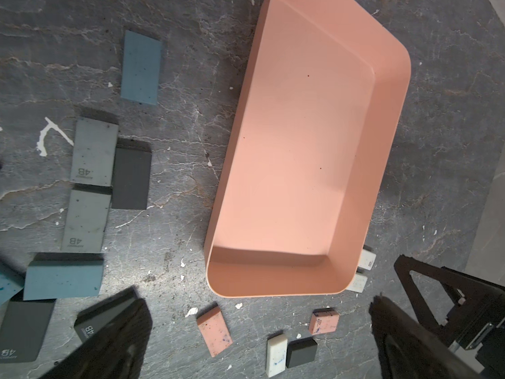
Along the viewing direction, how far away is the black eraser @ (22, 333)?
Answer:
0.161 metres
